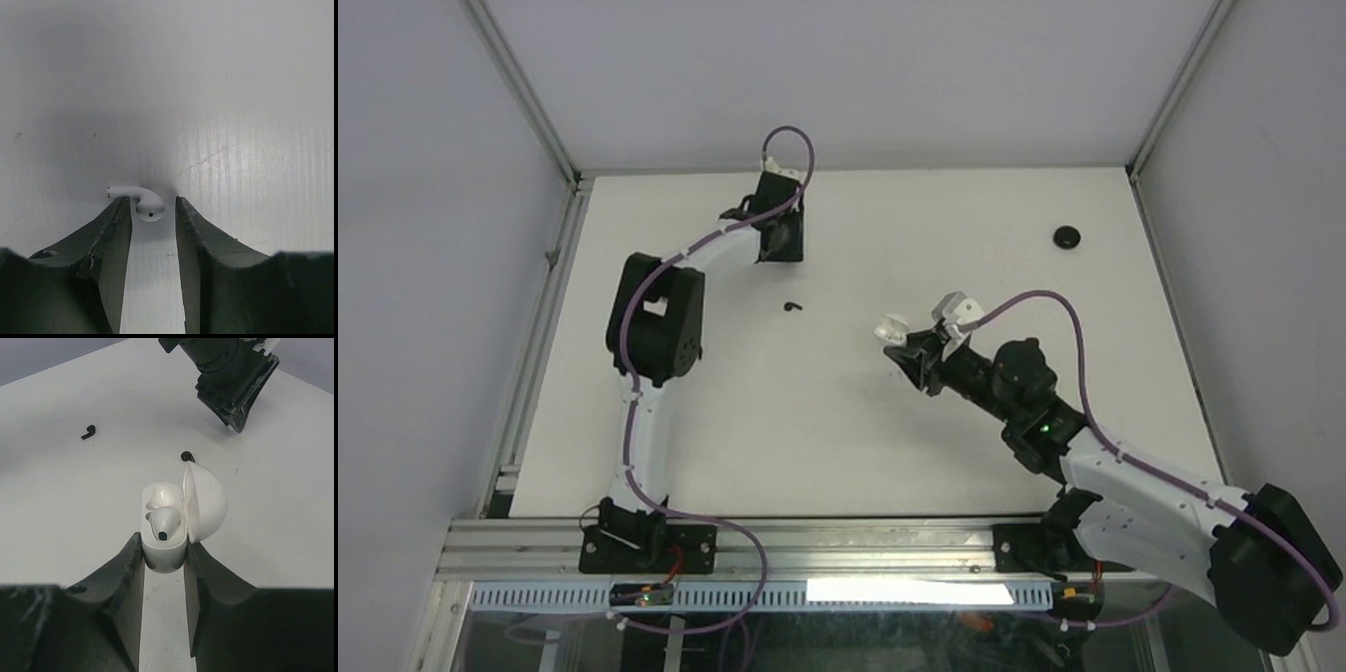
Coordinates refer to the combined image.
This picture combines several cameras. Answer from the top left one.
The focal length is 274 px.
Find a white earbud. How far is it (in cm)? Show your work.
Location: (138, 201)
Endpoints: (118, 186), (162, 216)
Apparent size = √((162 − 118)² + (216 − 186)²) = 53 px
True size ≈ 3.0 cm
Distance from the camera = focal length × true size / apparent size = 274 × 3.0 / 53 = 15.5 cm
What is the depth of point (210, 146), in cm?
14.8
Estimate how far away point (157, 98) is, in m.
0.142
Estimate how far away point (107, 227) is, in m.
0.098
